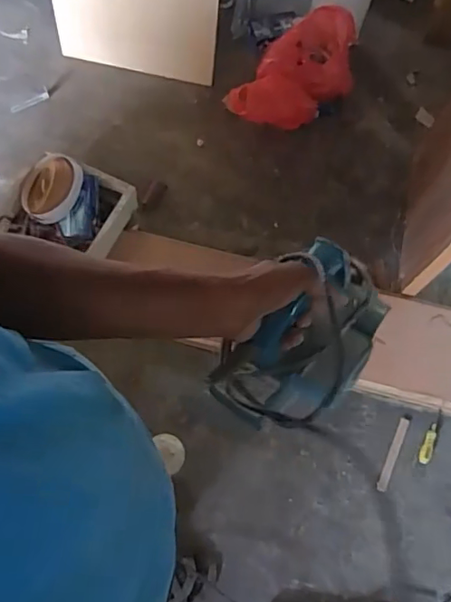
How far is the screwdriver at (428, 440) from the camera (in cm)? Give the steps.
Edges: (442, 410), (421, 465)
Real size across the line of sight ~ 15.5 cm
Apparent size = sqrt((442 - 421)**2 + (465 - 410)**2) = 59 px
Focal length ~ 520 px
Depth = focal length * real size / apparent size = 520 * 15.5 / 59 = 136.6 cm
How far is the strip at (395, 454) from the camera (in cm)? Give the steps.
Edges: (405, 416), (379, 491)
Real size across the line of sight ~ 20.7 cm
Apparent size = sqrt((405 - 379)**2 + (491 - 416)**2) = 79 px
Depth = focal length * real size / apparent size = 520 * 20.7 / 79 = 136.3 cm
